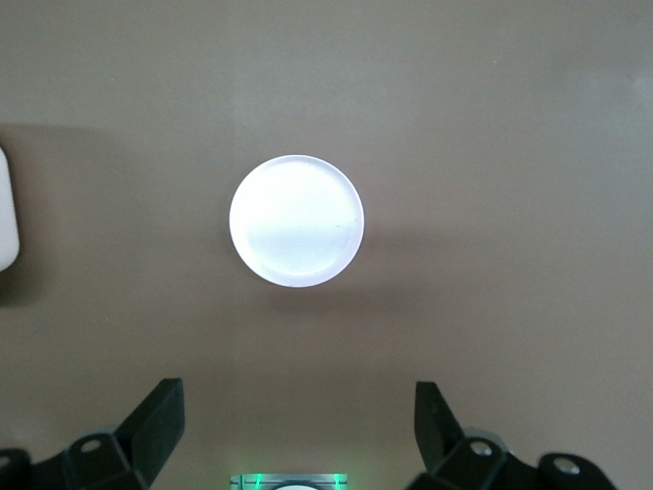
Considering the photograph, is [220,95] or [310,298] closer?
[220,95]

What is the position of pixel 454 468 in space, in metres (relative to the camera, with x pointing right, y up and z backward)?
(0.031, -0.055, -0.097)

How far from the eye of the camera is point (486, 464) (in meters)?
0.098

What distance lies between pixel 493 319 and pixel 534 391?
150 millimetres

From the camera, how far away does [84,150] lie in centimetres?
53.5

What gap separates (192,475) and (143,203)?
0.455 meters

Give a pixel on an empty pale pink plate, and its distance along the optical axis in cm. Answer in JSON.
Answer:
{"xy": [296, 219], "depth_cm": 56.2}

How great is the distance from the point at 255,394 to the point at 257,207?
0.975 feet

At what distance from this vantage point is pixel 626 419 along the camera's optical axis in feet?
2.132

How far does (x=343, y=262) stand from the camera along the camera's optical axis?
0.563 meters

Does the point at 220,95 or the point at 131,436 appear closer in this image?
the point at 131,436

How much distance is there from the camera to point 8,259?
53.0 cm

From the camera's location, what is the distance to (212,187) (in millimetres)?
551

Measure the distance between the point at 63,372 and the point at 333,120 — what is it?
0.559 m

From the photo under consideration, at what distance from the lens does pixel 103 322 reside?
59.1 cm

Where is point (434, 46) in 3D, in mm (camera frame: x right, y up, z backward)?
(138, 264, -517)

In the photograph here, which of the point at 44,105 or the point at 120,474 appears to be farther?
the point at 44,105

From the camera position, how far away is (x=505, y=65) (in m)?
0.524
